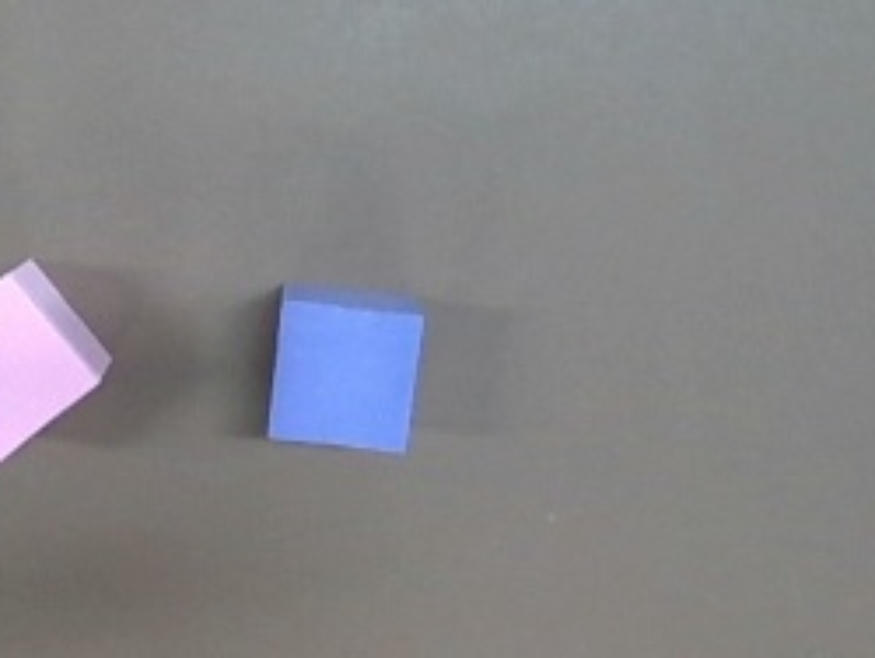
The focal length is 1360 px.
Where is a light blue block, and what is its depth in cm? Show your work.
Location: (348, 344)
Edges: (338, 447), (354, 290)
Size in the image = √((354 - 338)² + (447 - 290)²) = 158 px
Physical size ≈ 6.6 cm
Distance = focal length · physical size / size in the image = 1360 · 6.6 / 158 = 56.8 cm
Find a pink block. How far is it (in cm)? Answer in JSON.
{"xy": [15, 358], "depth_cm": 56.4}
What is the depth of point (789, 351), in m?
0.627
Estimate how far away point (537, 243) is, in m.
0.615
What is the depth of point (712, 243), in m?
0.615
